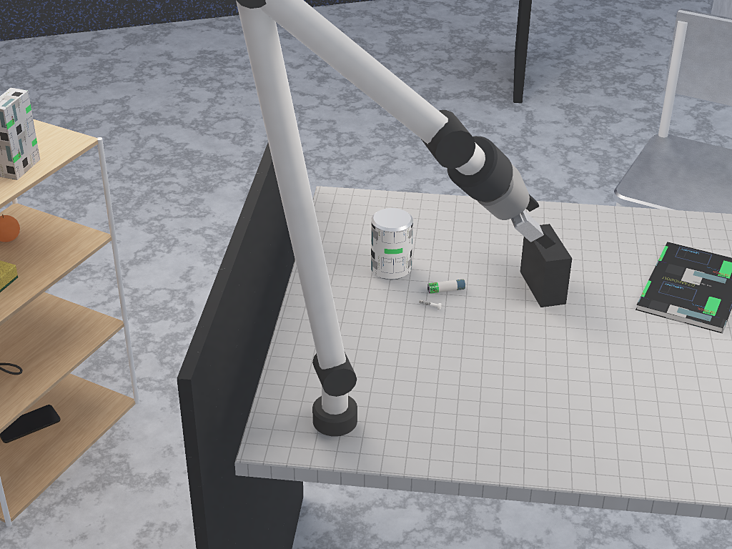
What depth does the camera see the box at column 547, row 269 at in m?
roughly 2.0 metres

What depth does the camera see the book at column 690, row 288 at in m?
roughly 2.0 metres

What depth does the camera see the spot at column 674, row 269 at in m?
roughly 2.1 metres

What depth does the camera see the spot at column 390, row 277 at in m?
roughly 2.1 metres

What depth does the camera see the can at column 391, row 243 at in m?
roughly 2.0 metres

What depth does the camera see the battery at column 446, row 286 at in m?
roughly 2.0 metres

